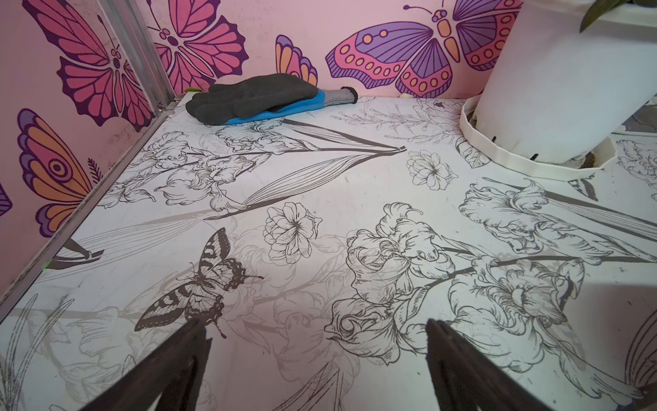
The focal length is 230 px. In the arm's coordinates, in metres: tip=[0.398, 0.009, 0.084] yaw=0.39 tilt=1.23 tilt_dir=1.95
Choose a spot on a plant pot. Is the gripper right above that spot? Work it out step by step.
Plant pot: at (569, 82)
Spot straight below the gripper: (316, 370)
Error right in the image ≈ 0.239 m
Error up in the image ≈ 0.195 m
Image right, in the arm's axes = (cos(yaw), sin(yaw)) = (cos(0.39), sin(0.39)) = (0.925, 0.380)
Image up, in the arm's axes = (-sin(yaw), cos(yaw)) = (-0.380, 0.925)
Move = error right × image right + error up × image up = 0.239 × (0.925, 0.380) + 0.195 × (-0.380, 0.925) = (0.147, 0.271) m
New position = tip + move = (0.398, 0.009) + (0.147, 0.271) = (0.545, 0.280) m
Length of the move = √(0.147² + 0.271²) = 0.308 m
Lined up (within 0.02 m)? 0.308 ≥ 0.02, so no
